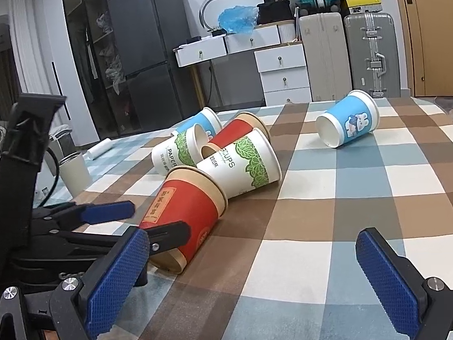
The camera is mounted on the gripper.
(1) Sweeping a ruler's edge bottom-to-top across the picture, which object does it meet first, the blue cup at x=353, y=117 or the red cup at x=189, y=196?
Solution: the red cup
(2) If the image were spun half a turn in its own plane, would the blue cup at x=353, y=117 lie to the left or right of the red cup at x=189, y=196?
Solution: left
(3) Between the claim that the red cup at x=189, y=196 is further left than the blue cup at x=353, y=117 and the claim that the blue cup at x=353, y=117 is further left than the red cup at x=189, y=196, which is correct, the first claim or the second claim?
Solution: the first claim
